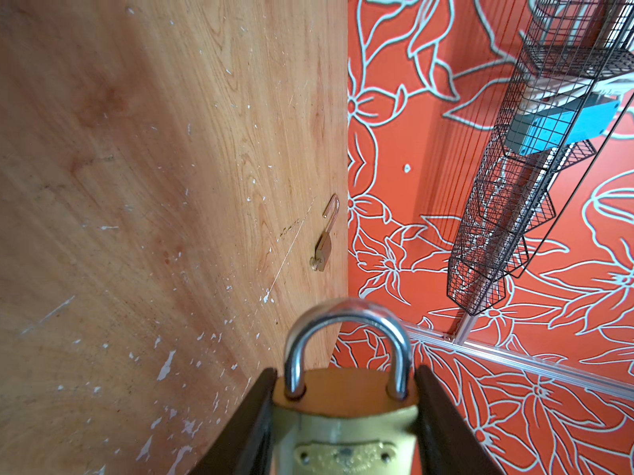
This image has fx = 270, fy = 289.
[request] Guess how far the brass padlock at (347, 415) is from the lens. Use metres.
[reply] 0.08 m
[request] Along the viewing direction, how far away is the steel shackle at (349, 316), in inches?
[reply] 3 in
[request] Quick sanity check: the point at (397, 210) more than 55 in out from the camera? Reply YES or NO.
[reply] NO
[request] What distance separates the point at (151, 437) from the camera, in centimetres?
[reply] 21 cm
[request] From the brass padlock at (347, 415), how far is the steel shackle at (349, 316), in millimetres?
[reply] 26 mm
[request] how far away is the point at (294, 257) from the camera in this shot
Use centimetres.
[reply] 41 cm
